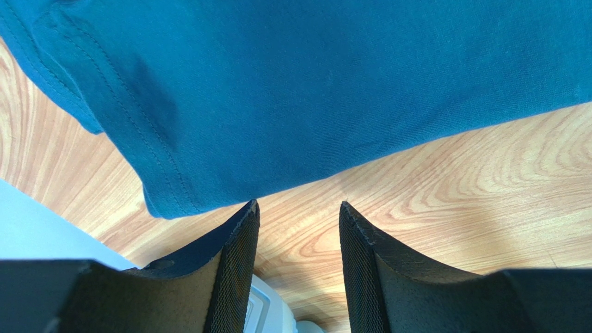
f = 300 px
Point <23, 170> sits 23.1 cm from the camera.
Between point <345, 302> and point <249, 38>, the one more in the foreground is point <249, 38>.
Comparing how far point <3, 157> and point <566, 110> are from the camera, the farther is point <3, 157>.
